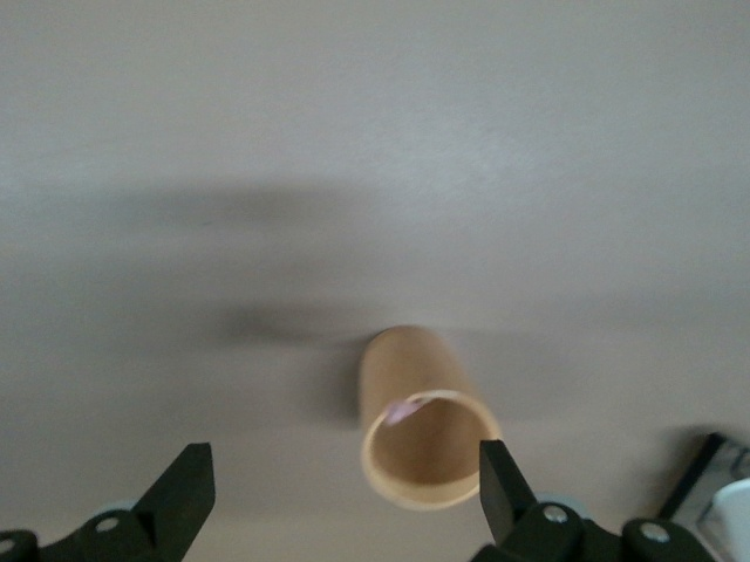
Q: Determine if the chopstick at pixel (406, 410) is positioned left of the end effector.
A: No.
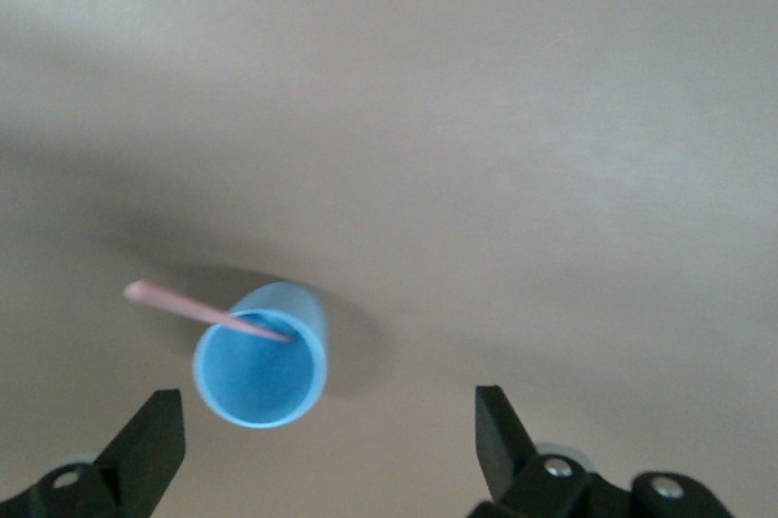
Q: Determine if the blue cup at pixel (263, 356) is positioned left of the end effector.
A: Yes.
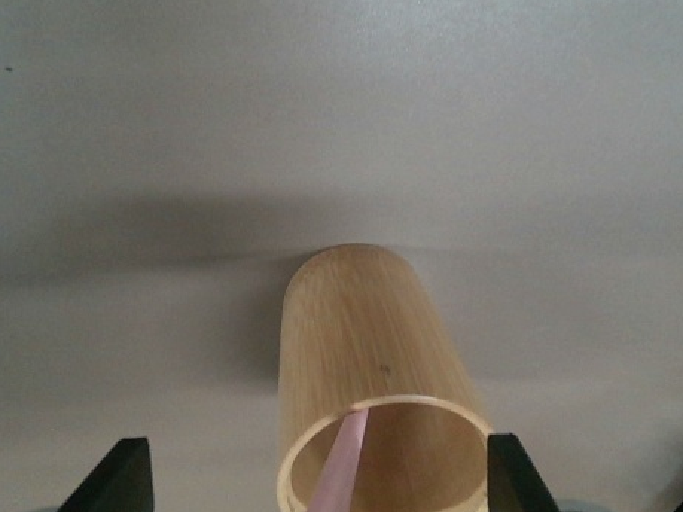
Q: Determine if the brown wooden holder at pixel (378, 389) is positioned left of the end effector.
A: No.
